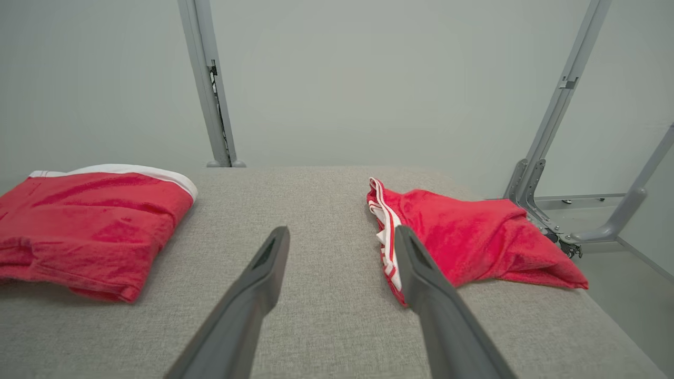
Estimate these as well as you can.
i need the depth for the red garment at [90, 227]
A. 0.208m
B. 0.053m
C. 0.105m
A. 0.208m

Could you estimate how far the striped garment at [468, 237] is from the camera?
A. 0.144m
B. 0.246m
B. 0.246m

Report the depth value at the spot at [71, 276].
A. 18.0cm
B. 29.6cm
A. 18.0cm

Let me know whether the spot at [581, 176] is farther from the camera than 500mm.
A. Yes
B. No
A. Yes

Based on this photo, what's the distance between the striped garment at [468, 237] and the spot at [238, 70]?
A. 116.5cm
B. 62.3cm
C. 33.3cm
B. 62.3cm

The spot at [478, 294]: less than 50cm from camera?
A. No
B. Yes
B. Yes

